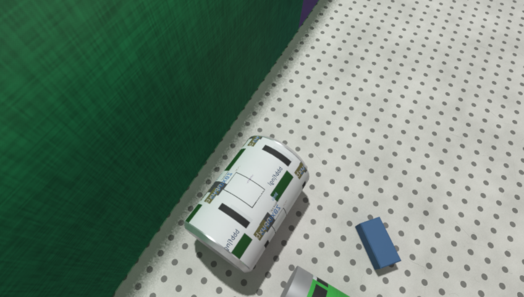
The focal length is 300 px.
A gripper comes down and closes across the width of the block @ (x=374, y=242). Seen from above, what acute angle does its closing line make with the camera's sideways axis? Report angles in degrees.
about 22 deg
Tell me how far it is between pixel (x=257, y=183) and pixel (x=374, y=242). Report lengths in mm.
about 134mm
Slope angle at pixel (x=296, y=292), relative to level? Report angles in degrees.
about 4 deg
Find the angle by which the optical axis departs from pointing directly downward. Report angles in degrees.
about 26 deg
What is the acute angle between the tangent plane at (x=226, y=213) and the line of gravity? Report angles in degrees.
about 85 deg
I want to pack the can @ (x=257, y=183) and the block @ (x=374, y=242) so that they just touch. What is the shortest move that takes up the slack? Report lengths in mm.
about 67mm
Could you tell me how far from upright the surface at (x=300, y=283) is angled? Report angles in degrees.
about 65 deg
